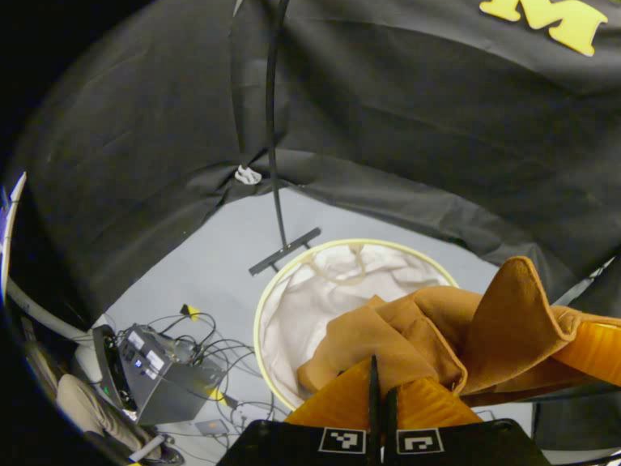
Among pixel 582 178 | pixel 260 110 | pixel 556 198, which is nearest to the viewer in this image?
pixel 582 178

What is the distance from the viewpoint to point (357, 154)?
35.78 inches

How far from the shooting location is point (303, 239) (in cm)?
98.5

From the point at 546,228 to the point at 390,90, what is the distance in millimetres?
810

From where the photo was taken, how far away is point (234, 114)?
2.902 feet

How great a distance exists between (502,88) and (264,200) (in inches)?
40.33

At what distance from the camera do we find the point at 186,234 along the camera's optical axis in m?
1.020

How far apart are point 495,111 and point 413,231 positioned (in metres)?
0.634

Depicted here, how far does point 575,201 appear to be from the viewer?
0.526 m

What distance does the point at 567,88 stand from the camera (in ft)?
1.068

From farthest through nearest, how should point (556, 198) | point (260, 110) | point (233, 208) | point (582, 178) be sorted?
1. point (233, 208)
2. point (260, 110)
3. point (556, 198)
4. point (582, 178)

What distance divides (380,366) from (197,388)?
73.4cm

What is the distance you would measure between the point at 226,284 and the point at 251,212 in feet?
1.246

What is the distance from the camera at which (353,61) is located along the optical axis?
0.622m

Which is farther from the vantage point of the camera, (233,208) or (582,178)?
(233,208)

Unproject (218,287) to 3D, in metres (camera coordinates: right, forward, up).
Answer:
(-0.336, 0.860, -0.204)

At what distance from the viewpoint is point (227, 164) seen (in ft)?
3.409

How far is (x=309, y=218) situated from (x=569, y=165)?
100.0 cm

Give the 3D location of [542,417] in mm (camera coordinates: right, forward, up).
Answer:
(835, 439, -856)

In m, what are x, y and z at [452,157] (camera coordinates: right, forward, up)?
(0.452, 0.736, 0.298)

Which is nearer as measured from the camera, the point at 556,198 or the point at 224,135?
the point at 556,198

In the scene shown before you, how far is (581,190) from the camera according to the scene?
48.6cm

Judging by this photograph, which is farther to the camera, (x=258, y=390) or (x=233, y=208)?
(x=233, y=208)
